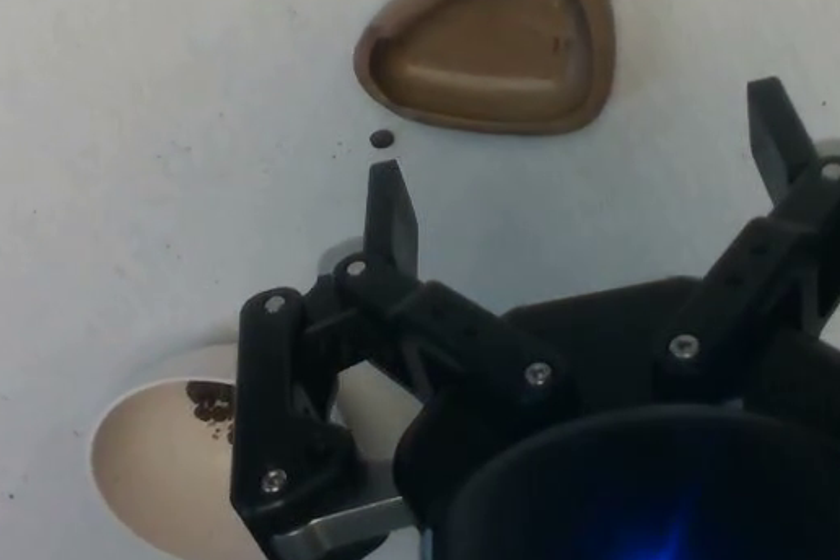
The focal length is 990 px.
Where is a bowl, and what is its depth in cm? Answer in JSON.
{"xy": [490, 35], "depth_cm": 37.0}
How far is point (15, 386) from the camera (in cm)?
49.4
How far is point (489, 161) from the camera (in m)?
0.40
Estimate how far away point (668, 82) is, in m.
0.38
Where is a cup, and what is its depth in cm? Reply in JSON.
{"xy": [166, 476], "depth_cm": 47.9}
